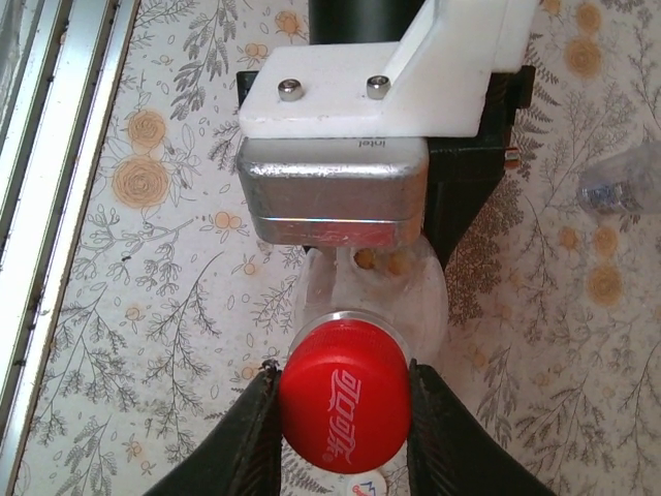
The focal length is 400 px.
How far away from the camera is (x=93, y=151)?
0.291 meters

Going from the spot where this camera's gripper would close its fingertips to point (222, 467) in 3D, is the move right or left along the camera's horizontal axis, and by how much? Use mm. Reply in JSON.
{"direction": "left", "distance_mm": 17}

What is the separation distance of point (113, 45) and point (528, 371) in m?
0.424

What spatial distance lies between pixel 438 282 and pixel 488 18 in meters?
0.101

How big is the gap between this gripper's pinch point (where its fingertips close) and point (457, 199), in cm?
8.5

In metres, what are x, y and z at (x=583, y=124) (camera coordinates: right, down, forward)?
(0.235, -0.119, 0.373)

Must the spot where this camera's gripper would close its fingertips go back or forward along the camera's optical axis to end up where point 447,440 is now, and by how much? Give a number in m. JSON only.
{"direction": "back", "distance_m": 0.036}

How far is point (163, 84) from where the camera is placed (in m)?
0.305

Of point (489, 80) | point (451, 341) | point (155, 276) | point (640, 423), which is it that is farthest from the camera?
point (640, 423)

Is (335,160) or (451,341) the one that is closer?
(335,160)

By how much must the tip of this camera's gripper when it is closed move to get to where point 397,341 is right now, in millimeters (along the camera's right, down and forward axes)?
(14, -11, 1)

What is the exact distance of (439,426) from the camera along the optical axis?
64 mm

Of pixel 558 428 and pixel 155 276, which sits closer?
pixel 155 276

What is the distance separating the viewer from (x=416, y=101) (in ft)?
0.259

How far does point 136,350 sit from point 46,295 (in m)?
0.072

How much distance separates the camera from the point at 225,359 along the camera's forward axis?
0.983ft

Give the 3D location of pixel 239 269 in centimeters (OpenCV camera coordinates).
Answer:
(-7.1, 1.3, 30.6)

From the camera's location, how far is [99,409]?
281 millimetres

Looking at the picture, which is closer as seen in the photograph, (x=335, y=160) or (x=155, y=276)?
(x=335, y=160)

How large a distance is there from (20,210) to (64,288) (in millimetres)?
62

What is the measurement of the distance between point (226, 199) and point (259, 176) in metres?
0.235

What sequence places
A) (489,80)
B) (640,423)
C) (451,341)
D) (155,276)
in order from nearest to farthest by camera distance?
(489,80), (155,276), (451,341), (640,423)

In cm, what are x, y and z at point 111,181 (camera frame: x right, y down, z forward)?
(-16.2, -5.2, 29.3)

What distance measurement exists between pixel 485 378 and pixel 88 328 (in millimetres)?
312

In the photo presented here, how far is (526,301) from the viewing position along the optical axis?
1.146 feet

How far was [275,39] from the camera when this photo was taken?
0.323 meters

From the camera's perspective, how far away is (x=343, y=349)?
83 millimetres
